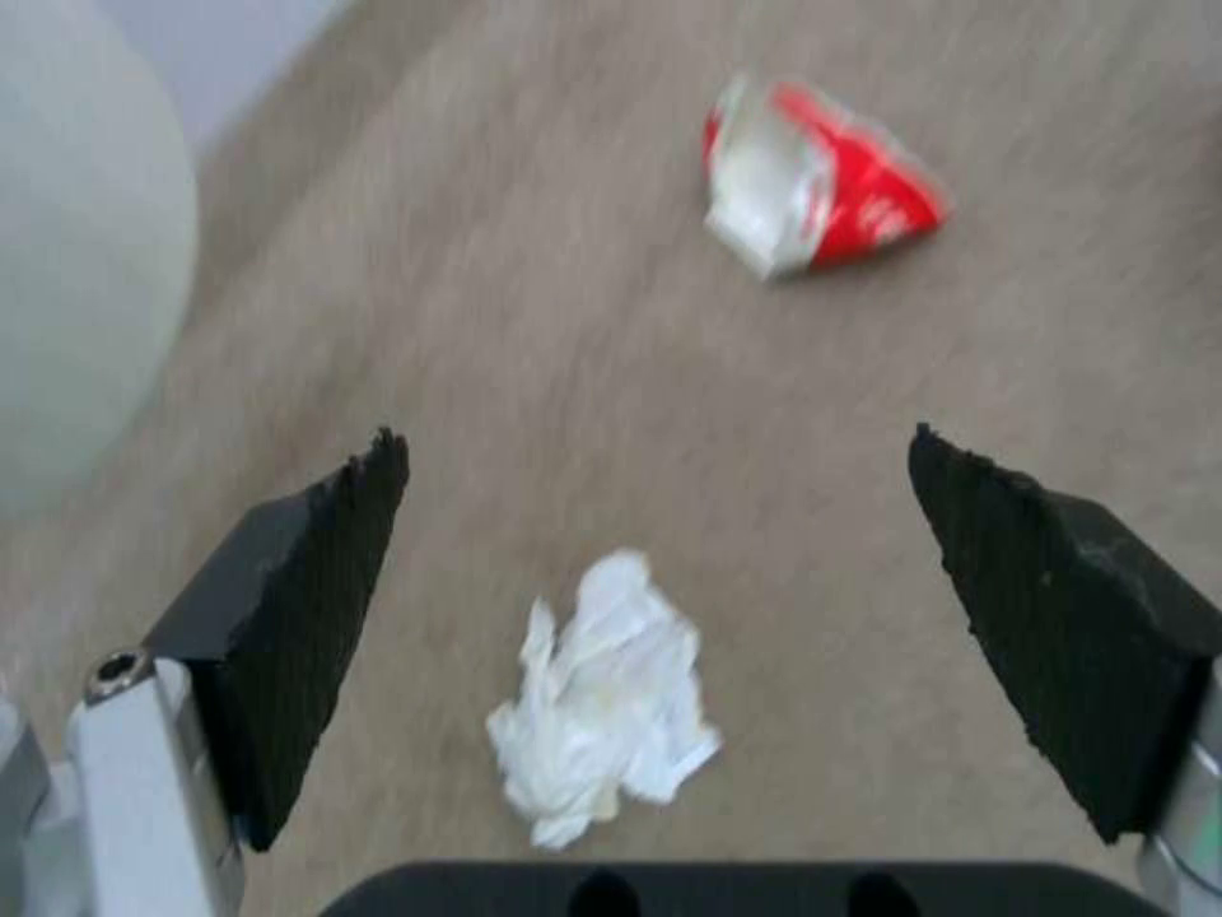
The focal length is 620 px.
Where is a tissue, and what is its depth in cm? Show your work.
Pixel: (598, 702)
Opposite edges: (490, 742), (699, 652)
Size in the image = sqrt((699 - 490)^2 + (742 - 652)^2) = 228 px
Physical size ≈ 11.4 cm
Distance = focal length * physical size / size in the image = 620 * 11.4 / 228 = 31.0 cm
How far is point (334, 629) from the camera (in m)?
0.096
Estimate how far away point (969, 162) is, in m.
0.415
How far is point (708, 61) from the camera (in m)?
0.528
